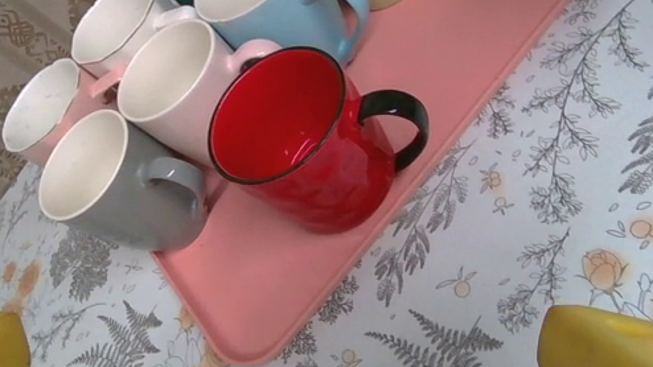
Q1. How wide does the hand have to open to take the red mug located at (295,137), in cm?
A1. around 7.8 cm

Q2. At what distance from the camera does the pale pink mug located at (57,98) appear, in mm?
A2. around 404 mm

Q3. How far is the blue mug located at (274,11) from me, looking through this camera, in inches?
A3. around 12.4 in

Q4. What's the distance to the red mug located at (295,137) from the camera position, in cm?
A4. around 34.4 cm

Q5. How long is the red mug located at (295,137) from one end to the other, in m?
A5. around 0.112 m

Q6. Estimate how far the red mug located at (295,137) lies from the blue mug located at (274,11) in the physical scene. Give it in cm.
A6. around 8.4 cm

